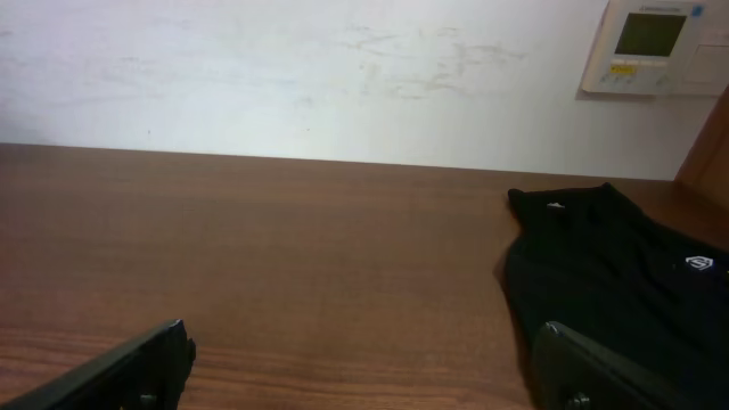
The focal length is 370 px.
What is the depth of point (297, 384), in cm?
27.0
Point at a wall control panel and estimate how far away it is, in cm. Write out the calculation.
Location: (653, 42)
Opposite edges: (593, 45), (696, 48)
Size in pixels = √((696 - 593)² + (48 - 45)²) = 103 px
Physical size ≈ 14.3 cm
Distance from the camera = focal length · physical size / size in pixels = 370 · 14.3 / 103 = 51.4 cm
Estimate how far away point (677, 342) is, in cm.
30.9
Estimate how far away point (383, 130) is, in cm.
60.3
